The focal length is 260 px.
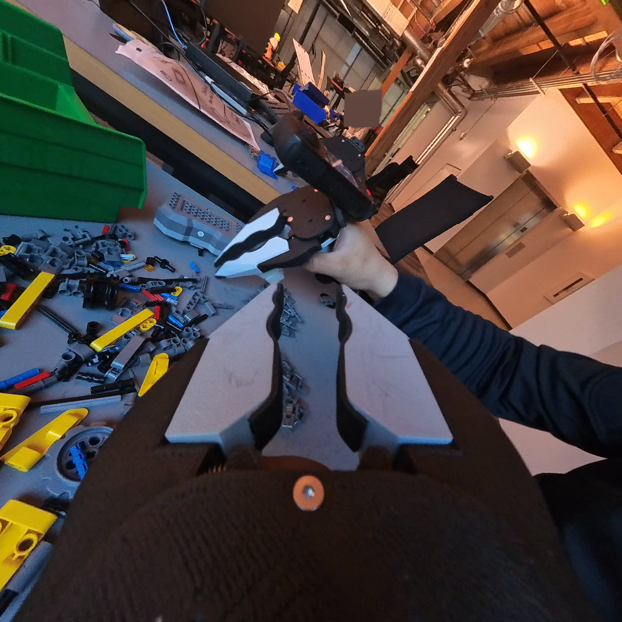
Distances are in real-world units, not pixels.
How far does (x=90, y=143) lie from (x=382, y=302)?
12.95 inches

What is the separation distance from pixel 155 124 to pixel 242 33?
0.86m

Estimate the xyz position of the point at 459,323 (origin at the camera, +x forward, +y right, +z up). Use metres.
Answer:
(0.335, 0.191, -0.016)

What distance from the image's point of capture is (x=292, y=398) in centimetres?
26.1

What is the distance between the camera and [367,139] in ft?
11.40

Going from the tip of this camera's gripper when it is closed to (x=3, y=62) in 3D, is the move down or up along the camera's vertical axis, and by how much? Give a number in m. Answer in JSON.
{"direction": "up", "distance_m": 0.246}

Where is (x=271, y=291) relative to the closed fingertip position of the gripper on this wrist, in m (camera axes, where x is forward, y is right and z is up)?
(-0.030, -0.018, -0.006)

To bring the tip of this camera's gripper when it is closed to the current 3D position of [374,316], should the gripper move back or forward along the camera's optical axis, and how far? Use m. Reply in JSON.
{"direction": "back", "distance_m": 0.047}

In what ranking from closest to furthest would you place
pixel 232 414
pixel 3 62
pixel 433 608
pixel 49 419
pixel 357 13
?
pixel 433 608 → pixel 232 414 → pixel 49 419 → pixel 3 62 → pixel 357 13

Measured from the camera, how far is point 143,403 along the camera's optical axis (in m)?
0.07

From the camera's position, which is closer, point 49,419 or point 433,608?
point 433,608

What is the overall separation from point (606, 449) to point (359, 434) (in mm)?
355

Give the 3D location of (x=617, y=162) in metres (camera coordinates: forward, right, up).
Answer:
(3.974, 4.674, 2.262)

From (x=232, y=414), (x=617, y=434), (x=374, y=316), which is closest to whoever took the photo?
(x=232, y=414)

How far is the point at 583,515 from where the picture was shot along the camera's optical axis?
236mm

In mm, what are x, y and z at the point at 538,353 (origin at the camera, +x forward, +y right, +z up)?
(315, 274, -52)

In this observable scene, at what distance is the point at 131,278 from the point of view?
24.9 cm

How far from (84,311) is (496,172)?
6.08m

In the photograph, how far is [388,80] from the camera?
4991 millimetres

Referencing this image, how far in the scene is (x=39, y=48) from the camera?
0.930 feet

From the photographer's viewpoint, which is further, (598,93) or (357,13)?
(357,13)

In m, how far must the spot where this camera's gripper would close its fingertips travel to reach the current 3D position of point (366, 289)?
0.20

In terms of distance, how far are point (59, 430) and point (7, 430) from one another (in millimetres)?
21

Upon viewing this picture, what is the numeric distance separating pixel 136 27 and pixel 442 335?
88.8 centimetres

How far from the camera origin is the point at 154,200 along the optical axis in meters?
0.35

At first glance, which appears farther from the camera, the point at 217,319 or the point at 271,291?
the point at 217,319

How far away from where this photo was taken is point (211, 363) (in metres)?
0.08
